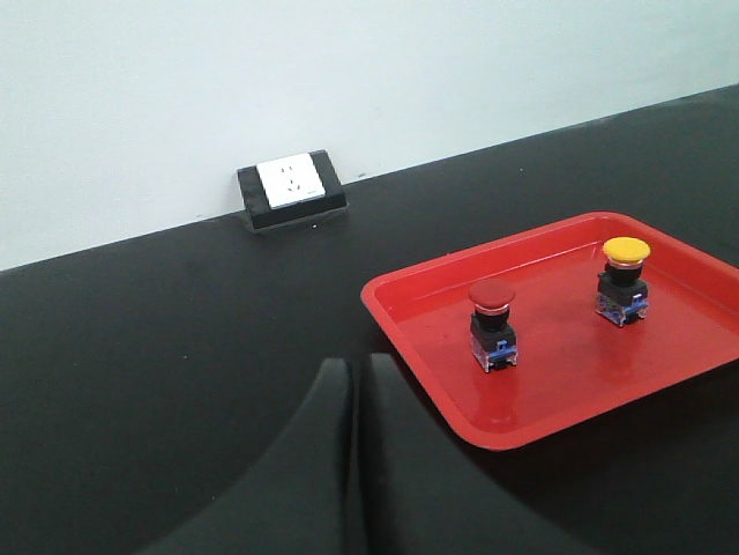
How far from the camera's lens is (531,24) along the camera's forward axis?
0.942m

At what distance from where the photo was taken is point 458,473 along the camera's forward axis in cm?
7.5

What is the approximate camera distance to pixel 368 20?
85.0 centimetres

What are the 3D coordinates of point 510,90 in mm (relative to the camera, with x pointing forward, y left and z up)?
(985, -262, 277)

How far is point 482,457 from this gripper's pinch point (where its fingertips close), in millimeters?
344

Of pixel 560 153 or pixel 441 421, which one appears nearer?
pixel 441 421

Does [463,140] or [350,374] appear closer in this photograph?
[350,374]

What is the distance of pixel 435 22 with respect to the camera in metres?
0.886

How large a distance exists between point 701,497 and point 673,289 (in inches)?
9.82

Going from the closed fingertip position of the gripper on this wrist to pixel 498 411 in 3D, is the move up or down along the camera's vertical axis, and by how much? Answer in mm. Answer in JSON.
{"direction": "down", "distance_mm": 98}

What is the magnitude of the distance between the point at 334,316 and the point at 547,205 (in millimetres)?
355

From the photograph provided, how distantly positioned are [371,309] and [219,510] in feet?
1.640

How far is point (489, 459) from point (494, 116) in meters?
0.706

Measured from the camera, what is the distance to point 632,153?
899 millimetres

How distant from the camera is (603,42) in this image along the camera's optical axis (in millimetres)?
1003

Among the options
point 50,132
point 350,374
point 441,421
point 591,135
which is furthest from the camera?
point 591,135

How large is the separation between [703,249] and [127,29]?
75.3 centimetres

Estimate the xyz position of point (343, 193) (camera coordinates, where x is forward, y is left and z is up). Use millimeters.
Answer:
(862, 22, 88)

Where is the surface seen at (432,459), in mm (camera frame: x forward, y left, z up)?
(78, -10, -28)

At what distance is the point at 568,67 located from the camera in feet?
3.288

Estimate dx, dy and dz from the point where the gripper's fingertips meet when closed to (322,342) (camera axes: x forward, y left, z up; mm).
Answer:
(459, 36, -62)

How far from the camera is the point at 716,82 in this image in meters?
1.133

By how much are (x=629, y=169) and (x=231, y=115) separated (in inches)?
23.39

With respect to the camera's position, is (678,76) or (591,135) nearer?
(591,135)

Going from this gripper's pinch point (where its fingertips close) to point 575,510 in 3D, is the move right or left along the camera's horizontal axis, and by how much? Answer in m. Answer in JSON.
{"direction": "right", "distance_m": 0.144}

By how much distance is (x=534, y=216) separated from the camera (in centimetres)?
75.7

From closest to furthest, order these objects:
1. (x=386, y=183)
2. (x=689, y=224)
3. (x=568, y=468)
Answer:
1. (x=568, y=468)
2. (x=689, y=224)
3. (x=386, y=183)
